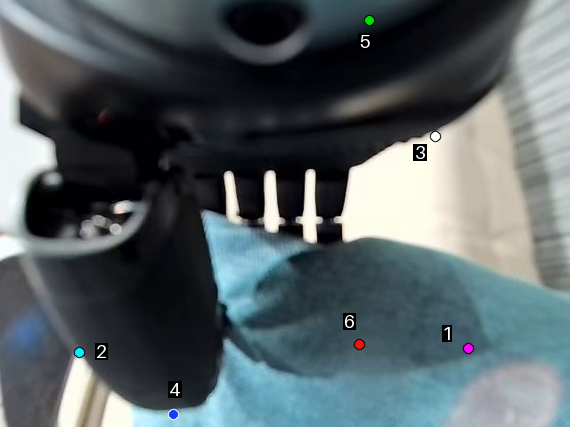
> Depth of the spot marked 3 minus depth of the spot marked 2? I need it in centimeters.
The front-to-back separation from the spot marked 2 back to the spot marked 3 is 35.1 centimeters.
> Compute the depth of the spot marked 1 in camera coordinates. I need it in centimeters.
The camera sees the spot marked 1 at a depth of 9.8 centimeters.
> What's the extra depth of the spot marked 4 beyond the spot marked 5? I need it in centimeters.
From the viewpoint, the spot marked 4 is farther than the spot marked 5 by approximately 4.7 centimeters.
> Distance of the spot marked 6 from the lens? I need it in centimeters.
Seen from the camera, the spot marked 6 lies at a depth of 10.0 centimeters.
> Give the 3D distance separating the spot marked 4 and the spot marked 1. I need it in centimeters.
The real-world distance between the spot marked 4 and the spot marked 1 is approximately 10.6 centimeters.
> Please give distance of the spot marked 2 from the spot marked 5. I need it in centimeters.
The spot marked 2 and the spot marked 5 are 9.1 centimeters apart.
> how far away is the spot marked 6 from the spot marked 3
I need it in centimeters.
The real-world distance between the spot marked 3 and the spot marked 6 is approximately 41.6 centimeters.
